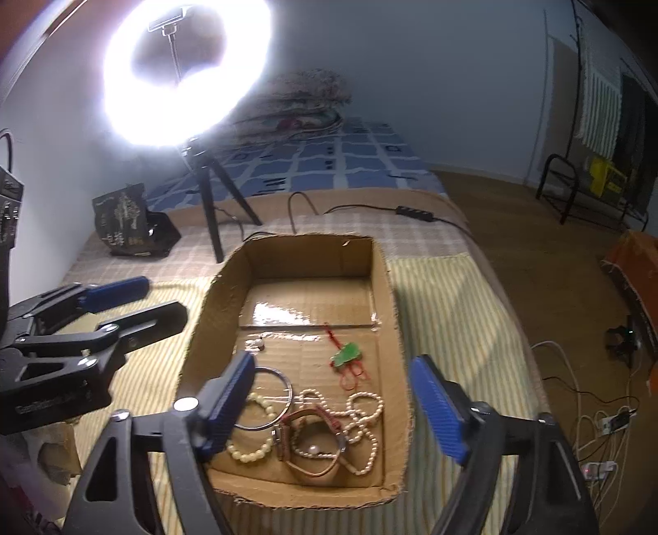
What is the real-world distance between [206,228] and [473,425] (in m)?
0.526

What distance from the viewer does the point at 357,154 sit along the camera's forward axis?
0.776 m

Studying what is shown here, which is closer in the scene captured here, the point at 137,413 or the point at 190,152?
the point at 137,413

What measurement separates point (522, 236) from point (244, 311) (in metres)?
1.268

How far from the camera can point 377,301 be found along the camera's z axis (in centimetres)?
27.5

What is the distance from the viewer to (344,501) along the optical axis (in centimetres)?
11.9

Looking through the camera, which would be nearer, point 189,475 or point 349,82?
point 189,475

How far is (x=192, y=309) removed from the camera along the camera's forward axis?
12.16 inches

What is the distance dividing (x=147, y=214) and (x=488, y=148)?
6.312 ft

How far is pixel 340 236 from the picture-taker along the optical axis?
0.951 ft

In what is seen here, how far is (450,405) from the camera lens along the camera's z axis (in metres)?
0.077

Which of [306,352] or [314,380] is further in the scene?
[306,352]

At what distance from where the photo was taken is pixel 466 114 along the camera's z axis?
1.185m

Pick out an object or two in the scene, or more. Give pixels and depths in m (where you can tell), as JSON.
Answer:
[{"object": "small pearl earring", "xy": [259, 344], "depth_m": 0.264}, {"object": "metal bangle", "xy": [286, 382]}, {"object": "watch", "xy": [313, 449], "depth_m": 0.182}, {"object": "pearl necklace", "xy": [366, 416]}, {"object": "black tripod", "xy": [210, 215], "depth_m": 0.363}, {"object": "black bag", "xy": [128, 222], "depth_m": 0.364}]

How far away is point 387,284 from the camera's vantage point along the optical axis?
238 mm

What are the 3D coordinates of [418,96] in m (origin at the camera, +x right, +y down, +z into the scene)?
(0.531, -1.159, 1.151)

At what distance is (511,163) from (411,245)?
178.1 cm

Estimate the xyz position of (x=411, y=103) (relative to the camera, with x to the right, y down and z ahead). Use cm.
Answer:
(48.8, -112.0, 119.2)
